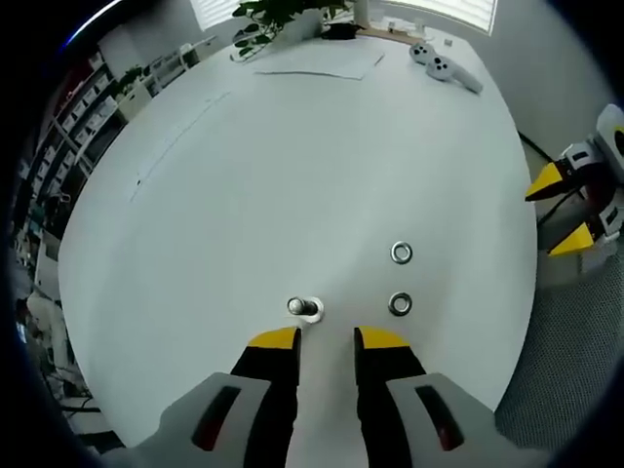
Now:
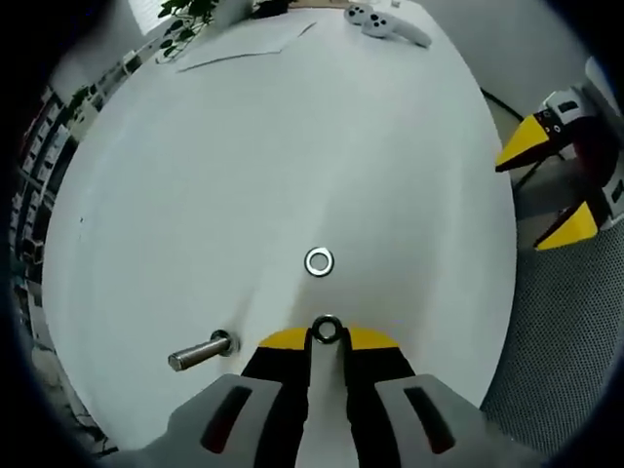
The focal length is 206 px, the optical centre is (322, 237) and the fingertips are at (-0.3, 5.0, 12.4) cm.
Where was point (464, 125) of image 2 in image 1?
[502, 164]
